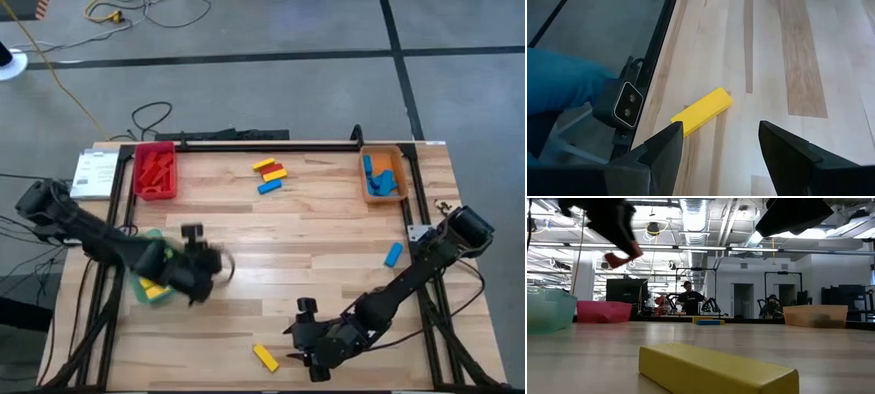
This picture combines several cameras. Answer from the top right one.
Question: Find the distance between point (691, 76) and the camera.
Answer: 25.0cm.

Question: Let me check the distance from the long yellow rectangular block at pixel (702, 111) to point (678, 124).
Answer: 11.1cm.

Question: Does the camera see point (678, 124) from a shorter distance than the long yellow rectangular block at pixel (702, 111)? True or false?
Answer: True.

Question: Of point (535, 26) and point (815, 34), which has the smaller depth?
Answer: Point (815, 34).

Question: How far is point (719, 125) away from point (535, 26)?
Answer: 227.2cm.

